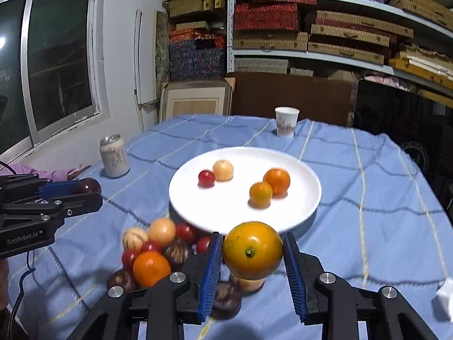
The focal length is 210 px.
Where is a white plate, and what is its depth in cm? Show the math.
Location: (218, 208)
Edges: (168, 193), (320, 187)
Size in pixels = sqrt((320 - 168)^2 + (193 - 187)^2) = 152 px
True size ≈ 25.2 cm
Distance = focal length * true size / size in pixels = 210 * 25.2 / 152 = 34.8 cm
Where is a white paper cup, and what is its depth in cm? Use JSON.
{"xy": [285, 115], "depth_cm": 59.1}
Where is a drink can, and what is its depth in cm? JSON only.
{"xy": [112, 146], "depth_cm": 38.8}
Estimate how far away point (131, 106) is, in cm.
137.2
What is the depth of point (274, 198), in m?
0.36
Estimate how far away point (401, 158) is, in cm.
51.5
